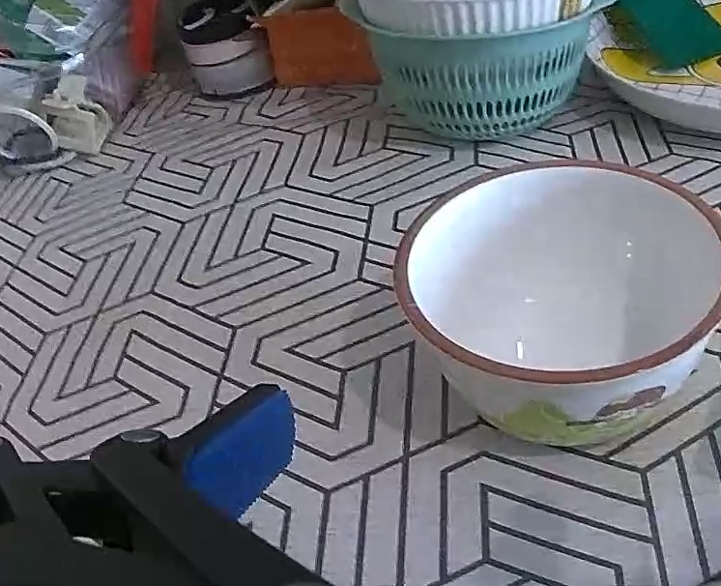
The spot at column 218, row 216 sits 41 cm from the camera.
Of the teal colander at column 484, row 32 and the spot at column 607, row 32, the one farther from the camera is the spot at column 607, row 32.
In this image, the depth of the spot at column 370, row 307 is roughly 33 cm.
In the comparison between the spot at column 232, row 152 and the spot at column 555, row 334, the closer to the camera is the spot at column 555, row 334.
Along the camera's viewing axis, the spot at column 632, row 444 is 24 cm out.
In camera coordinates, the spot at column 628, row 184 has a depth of 26 cm.
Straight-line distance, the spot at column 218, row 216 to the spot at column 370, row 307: 13 cm.
